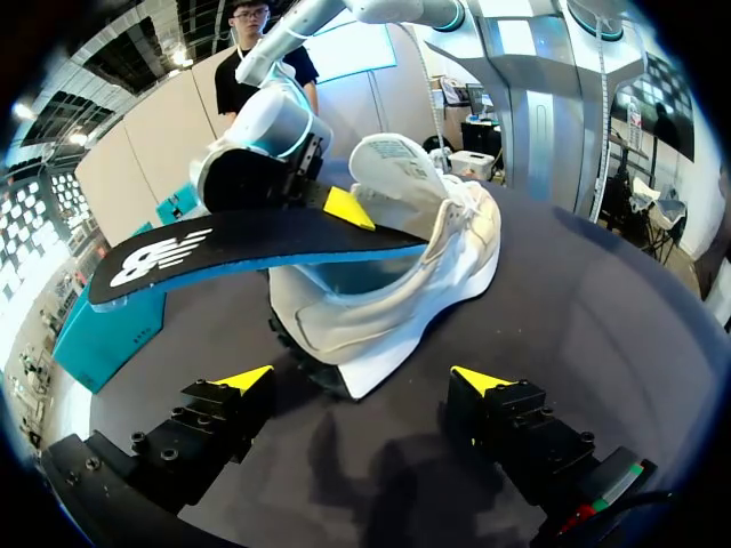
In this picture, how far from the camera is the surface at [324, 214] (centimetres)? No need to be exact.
The depth is 17 centimetres.
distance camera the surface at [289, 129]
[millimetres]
The depth is 263 millimetres.
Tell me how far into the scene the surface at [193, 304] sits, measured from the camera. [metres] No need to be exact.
Its depth is about 0.34 metres.
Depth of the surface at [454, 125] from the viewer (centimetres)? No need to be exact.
Approximately 229 centimetres.
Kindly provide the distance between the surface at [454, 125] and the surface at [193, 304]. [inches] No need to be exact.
Around 119 inches.
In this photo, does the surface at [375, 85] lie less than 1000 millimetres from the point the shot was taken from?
Nope.
